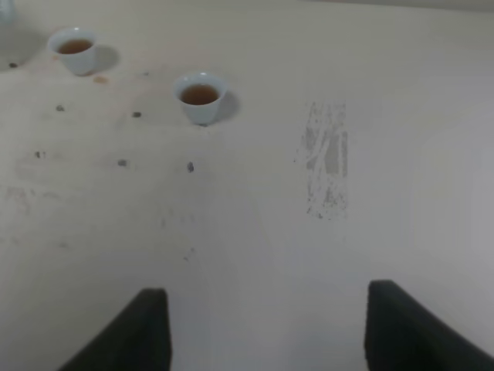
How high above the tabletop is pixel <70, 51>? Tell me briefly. Relative to the tabletop, the height of pixel <70, 51> is 28 millimetres.
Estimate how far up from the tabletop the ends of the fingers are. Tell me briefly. The fingertips are 256 millimetres off the tabletop.
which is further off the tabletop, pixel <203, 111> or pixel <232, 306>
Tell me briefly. The one that's higher is pixel <203, 111>.
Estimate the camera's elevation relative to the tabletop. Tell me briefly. The camera is 369 millimetres above the tabletop.
